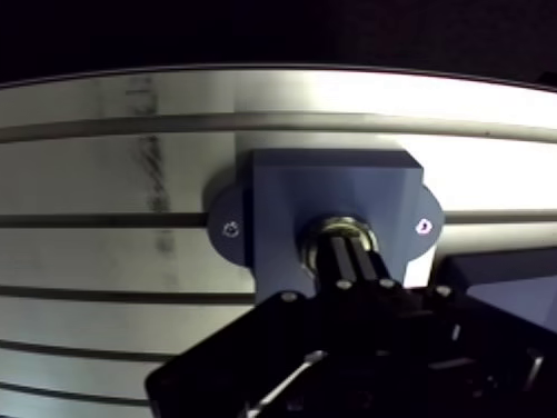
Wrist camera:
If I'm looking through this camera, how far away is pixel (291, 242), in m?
I'd say 0.192 m.
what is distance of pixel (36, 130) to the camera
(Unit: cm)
Maybe 19.1 cm.
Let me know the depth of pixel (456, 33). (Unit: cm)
Somewhere near 19.6 cm.
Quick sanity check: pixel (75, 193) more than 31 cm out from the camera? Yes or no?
no
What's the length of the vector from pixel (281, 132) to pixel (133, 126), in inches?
The distance is about 2.8 in.
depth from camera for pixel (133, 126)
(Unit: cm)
Depth: 19.4 cm.
